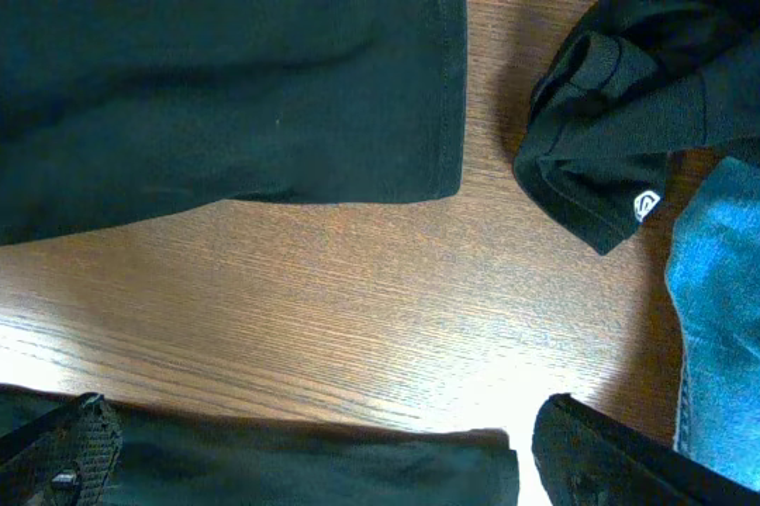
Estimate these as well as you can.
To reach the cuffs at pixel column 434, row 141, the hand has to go right.
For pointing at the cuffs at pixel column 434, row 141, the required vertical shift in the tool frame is up.
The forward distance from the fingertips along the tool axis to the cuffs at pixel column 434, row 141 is 18.2 cm.
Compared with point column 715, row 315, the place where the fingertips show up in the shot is lower.
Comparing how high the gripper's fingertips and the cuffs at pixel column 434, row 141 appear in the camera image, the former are lower.
